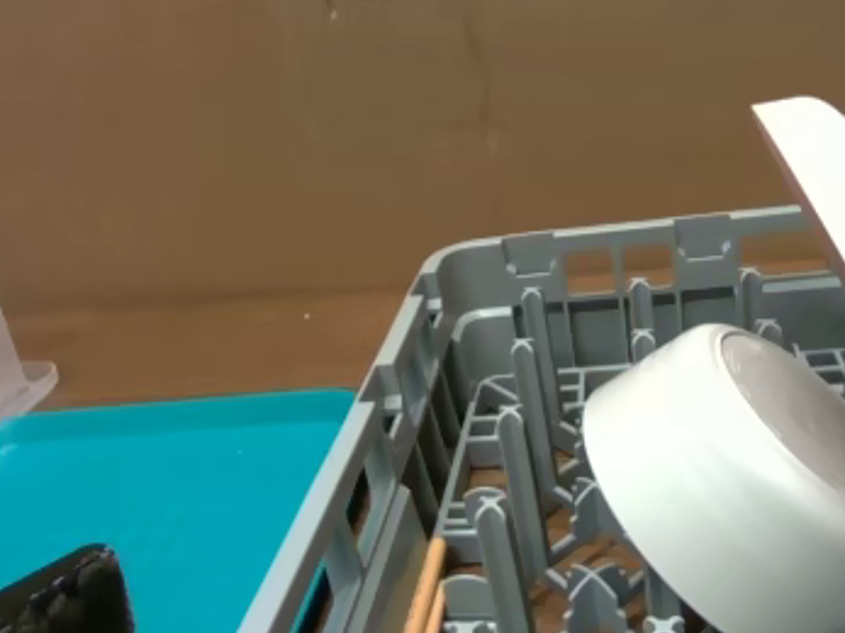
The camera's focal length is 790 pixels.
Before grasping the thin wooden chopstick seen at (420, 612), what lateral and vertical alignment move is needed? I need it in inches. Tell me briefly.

Translate 1.3 inches left and 6.7 inches down.

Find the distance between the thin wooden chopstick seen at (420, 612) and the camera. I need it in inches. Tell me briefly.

That's 12.2 inches.

